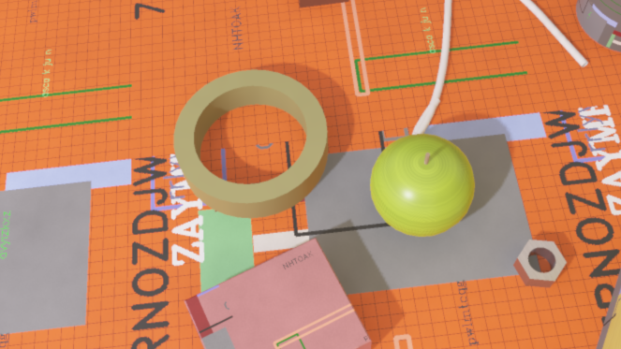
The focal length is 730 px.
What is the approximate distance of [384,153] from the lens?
0.452 metres

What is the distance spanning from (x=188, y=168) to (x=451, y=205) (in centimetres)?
17.1

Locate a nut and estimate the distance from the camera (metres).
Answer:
(544, 252), 0.459 metres

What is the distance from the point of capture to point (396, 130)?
51.3cm

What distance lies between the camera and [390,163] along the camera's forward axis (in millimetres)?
441

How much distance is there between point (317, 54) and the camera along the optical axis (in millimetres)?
546

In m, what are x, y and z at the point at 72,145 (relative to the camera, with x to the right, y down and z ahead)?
(-0.168, -0.021, 0.521)

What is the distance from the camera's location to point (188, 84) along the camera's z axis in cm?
53.9

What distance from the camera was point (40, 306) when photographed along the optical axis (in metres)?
0.468

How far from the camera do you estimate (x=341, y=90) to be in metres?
0.531

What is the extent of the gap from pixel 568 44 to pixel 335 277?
0.825 ft

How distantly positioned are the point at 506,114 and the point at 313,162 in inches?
5.70

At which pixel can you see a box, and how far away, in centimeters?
(278, 327), 42.5 centimeters

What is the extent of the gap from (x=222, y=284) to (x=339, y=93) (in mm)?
171

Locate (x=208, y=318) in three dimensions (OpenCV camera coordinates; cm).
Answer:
(-6.0, 8.4, 42.9)

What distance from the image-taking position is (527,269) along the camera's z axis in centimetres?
44.9
